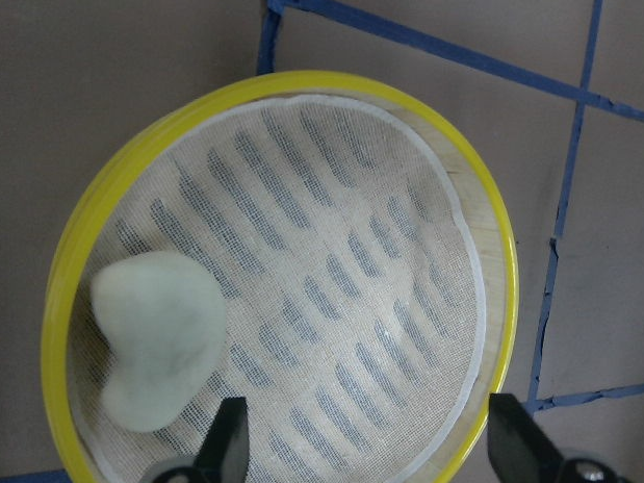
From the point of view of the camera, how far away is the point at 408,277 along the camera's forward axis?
0.891 ft

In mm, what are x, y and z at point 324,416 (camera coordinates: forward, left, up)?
(261, -1, -95)

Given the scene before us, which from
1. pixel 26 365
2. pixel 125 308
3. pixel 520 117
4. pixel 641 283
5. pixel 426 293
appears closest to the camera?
pixel 125 308

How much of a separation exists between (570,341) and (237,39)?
0.33 metres

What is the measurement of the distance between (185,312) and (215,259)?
0.03 meters

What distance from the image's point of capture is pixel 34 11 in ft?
0.63

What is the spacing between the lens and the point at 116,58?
0.680ft

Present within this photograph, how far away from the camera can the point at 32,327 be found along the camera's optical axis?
20.8 cm

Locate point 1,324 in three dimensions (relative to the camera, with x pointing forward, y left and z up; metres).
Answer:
(0.202, 0.134, -0.035)

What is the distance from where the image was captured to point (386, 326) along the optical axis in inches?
10.70

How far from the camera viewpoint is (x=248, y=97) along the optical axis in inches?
7.57

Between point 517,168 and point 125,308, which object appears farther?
point 517,168

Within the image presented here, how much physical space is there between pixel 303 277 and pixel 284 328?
2.7cm

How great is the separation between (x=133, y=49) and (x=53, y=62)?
3.2 centimetres

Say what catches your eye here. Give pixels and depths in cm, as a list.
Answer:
- white bun [158, 340]: 19.5 cm
- smaller-looking steamer tray [504, 294]: 26.2 cm

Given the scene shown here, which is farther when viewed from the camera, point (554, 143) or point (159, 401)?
point (554, 143)

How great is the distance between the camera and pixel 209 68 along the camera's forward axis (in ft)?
0.74

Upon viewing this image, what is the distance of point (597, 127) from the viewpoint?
36.1 centimetres
